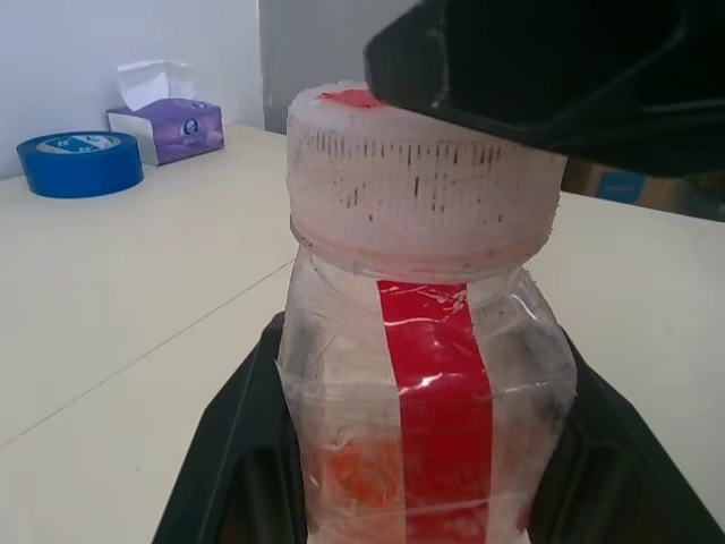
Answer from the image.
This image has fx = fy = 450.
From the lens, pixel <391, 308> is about 5.9 cm away.
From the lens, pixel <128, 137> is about 53.2 cm away.
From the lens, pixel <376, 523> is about 6.4 cm away.
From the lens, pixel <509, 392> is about 5.6 cm away.
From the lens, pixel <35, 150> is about 46.3 cm away.
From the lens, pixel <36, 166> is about 46.3 cm away.
